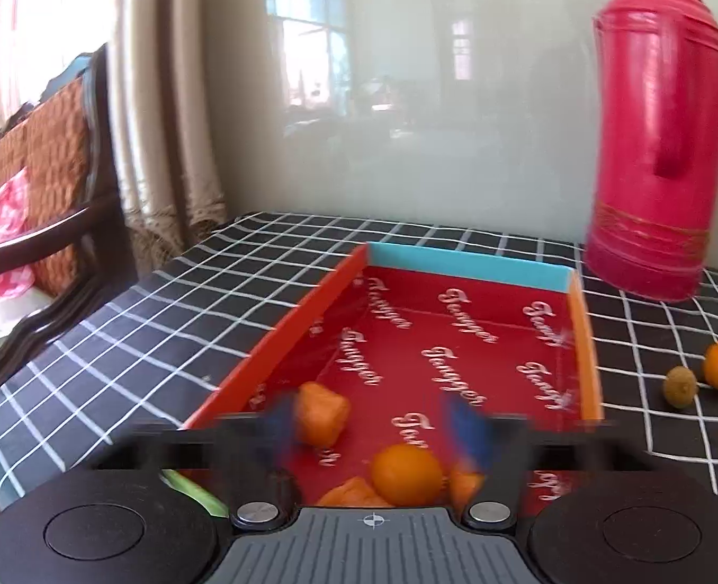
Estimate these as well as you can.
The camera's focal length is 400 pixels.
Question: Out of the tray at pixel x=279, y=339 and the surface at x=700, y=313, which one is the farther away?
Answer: The surface at x=700, y=313

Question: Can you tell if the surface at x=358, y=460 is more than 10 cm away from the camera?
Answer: Yes

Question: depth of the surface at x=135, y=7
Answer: 40.2 cm

